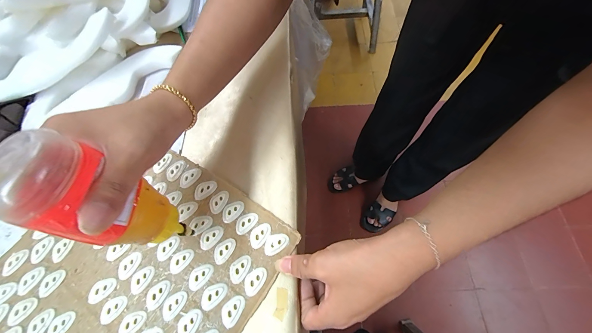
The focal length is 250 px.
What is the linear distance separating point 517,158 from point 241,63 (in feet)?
0.88

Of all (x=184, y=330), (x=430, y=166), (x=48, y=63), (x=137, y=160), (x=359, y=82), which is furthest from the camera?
(x=359, y=82)

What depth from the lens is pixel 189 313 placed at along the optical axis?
229mm

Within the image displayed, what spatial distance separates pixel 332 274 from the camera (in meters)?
0.20

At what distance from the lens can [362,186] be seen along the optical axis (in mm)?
1025

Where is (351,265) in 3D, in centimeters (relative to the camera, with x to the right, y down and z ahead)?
(4.2, 7.5, 19.2)

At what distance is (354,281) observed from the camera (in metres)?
0.19

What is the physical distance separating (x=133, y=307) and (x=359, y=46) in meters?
1.43

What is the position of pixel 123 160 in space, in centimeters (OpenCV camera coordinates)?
(-11.4, -0.4, 16.7)

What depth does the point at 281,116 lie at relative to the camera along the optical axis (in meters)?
0.32

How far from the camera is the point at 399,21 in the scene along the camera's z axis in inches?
54.88

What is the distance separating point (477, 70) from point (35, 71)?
74.9 cm

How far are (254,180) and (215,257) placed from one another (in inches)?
3.49

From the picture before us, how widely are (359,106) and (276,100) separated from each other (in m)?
0.93

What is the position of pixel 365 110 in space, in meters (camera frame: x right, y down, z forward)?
(0.318, -0.256, 1.162)

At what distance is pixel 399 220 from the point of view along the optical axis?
0.99 m

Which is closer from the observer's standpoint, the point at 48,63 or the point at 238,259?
the point at 238,259

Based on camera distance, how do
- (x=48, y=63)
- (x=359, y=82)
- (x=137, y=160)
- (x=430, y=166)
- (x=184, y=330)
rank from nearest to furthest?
1. (x=137, y=160)
2. (x=184, y=330)
3. (x=48, y=63)
4. (x=430, y=166)
5. (x=359, y=82)

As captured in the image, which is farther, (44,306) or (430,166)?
(430,166)

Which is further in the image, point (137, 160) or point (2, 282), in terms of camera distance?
point (2, 282)

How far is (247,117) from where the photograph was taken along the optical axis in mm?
326

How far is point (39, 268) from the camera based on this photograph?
0.816 feet

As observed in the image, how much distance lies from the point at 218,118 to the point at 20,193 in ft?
0.69
